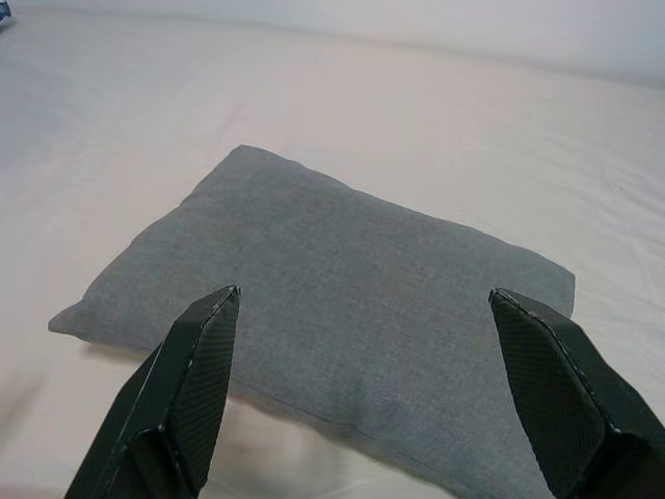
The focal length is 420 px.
State how much farther from the camera the surface at (x=549, y=261) is than the surface at (x=336, y=276).
The surface at (x=549, y=261) is farther by 4.3in.
State how much farther from the camera the surface at (x=638, y=209) is than the surface at (x=289, y=184).
The surface at (x=638, y=209) is farther by 9.8in.
State how much farther from the camera the surface at (x=592, y=307) is than the surface at (x=439, y=329).
The surface at (x=592, y=307) is farther by 7.7in.
In this picture, how far from the camera is the surface at (x=491, y=398)?
About 10.9in.
How far is the surface at (x=549, y=261) from the surface at (x=289, y=184)?
Estimated: 10.3in.
